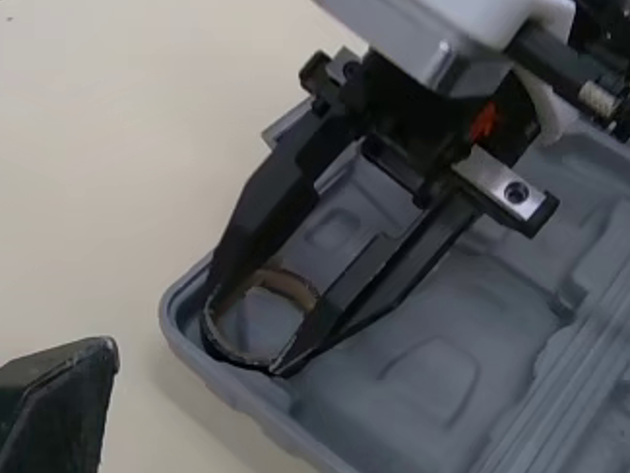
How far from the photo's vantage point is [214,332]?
9.63 inches

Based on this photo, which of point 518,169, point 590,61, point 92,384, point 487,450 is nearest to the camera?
point 92,384

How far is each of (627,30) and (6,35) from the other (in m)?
0.28

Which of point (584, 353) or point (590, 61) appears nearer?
point (590, 61)

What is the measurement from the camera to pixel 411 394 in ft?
0.83

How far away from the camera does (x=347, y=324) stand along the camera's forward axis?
0.24 m

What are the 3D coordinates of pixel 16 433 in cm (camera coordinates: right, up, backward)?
(-2.7, -1.8, -6.8)

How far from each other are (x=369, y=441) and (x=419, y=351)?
0.04m

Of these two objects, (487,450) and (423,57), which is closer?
(423,57)

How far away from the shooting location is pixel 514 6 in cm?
15.9

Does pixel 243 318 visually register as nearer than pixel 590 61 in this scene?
No

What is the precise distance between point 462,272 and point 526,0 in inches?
5.56

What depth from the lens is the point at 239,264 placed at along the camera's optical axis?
0.23 metres

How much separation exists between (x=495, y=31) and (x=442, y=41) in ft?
0.04

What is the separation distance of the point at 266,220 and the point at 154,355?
73 millimetres

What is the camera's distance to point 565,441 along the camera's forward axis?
230mm

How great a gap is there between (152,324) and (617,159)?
0.20 m

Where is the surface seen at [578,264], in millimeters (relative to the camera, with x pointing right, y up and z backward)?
(99, -11, -281)

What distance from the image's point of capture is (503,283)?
0.28 m

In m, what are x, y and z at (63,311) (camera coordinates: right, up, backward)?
(-0.089, -0.027, -0.270)

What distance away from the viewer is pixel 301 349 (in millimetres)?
237

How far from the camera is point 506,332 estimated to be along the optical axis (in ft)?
0.89

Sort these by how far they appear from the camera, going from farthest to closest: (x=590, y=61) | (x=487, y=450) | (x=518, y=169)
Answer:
(x=518, y=169)
(x=487, y=450)
(x=590, y=61)
